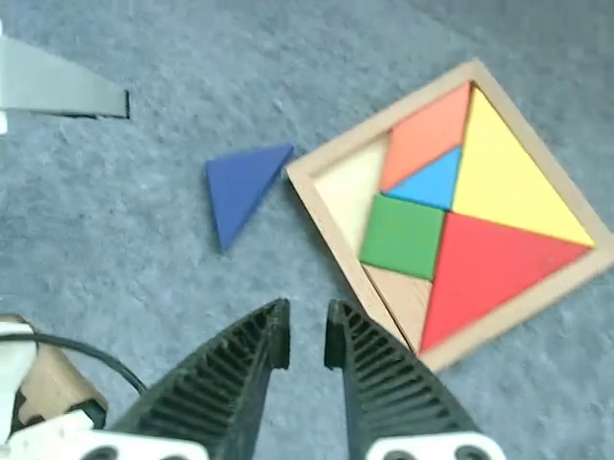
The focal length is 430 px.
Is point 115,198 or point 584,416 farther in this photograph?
point 115,198

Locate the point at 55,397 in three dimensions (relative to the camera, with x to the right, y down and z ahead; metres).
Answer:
(-0.136, 0.086, 0.224)

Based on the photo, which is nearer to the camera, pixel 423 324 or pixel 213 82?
pixel 423 324

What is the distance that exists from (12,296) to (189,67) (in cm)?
15.8

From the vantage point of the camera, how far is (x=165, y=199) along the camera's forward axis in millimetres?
237

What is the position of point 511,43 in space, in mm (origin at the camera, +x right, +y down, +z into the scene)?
(107, -104, 239)

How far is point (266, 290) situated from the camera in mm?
223

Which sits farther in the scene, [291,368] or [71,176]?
[71,176]

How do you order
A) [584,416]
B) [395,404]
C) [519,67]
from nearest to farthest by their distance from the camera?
1. [395,404]
2. [584,416]
3. [519,67]

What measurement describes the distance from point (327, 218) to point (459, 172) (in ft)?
0.230

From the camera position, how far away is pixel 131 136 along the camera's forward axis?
0.801 ft

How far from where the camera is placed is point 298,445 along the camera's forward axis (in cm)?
20.7

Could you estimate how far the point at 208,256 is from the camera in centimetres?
22.9

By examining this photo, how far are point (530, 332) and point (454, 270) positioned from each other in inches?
1.86

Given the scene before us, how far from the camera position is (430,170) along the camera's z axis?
0.219 metres

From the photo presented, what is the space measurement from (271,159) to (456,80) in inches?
4.17

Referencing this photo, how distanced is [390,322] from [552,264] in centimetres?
8.1

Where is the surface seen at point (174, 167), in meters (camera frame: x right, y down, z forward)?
(-0.080, -0.035, 0.240)

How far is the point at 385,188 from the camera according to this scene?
0.720 ft

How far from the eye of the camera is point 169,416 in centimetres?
8.1

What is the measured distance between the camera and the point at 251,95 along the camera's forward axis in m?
0.244

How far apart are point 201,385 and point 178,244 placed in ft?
0.501

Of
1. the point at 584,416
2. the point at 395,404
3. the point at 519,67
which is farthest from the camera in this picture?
the point at 519,67
